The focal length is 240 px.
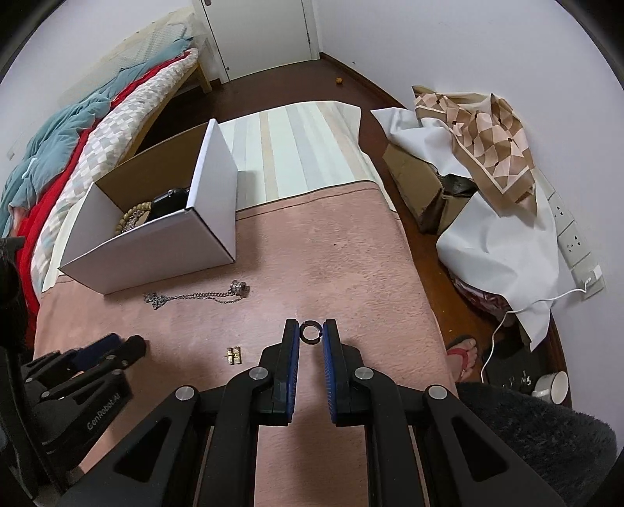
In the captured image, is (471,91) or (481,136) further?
(471,91)

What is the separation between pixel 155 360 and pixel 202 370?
0.05 m

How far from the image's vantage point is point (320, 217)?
0.19m

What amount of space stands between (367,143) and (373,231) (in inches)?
33.79

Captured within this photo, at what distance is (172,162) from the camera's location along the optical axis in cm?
19.9

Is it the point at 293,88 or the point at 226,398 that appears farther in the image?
the point at 293,88

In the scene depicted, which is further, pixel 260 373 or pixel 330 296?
pixel 330 296

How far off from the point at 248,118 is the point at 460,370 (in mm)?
636

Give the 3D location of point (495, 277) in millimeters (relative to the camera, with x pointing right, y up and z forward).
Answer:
(387, -26, 393)

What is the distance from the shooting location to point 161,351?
153 mm

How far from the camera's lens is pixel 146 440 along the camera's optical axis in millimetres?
40

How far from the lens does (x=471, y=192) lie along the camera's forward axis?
0.48 metres

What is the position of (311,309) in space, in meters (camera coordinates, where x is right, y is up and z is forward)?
(0.001, -0.029, 0.156)

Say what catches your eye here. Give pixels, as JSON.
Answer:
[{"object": "chain", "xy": [195, 297]}, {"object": "silver ring", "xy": [311, 332]}]

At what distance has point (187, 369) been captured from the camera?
145 mm

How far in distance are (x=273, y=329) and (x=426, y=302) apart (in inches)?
4.11

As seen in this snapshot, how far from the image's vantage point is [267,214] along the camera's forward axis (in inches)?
7.76

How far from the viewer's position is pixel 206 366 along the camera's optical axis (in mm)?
146
